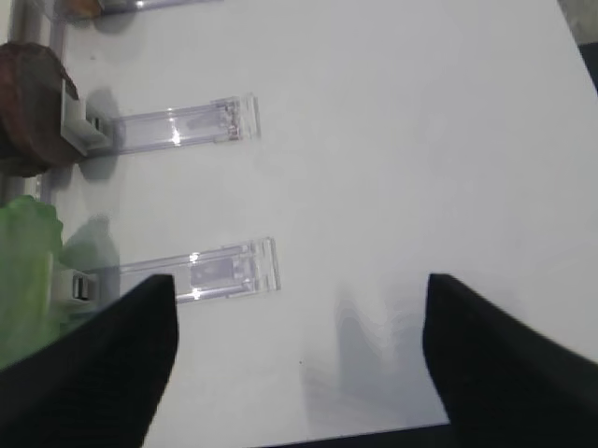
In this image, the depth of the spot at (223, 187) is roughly 354 millimeters.
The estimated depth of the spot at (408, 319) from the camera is 312 millimeters.
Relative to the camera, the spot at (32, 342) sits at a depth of 268 millimeters.
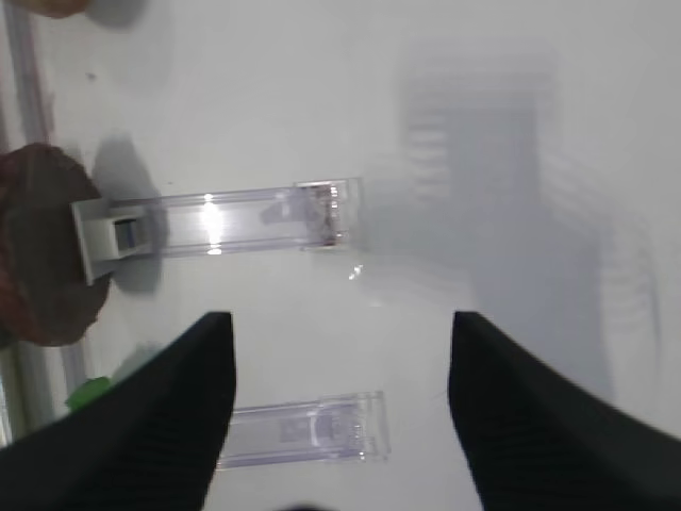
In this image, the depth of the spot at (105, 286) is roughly 271 millimeters.
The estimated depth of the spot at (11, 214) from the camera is 202 millimeters.
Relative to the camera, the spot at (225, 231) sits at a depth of 292 millimeters.
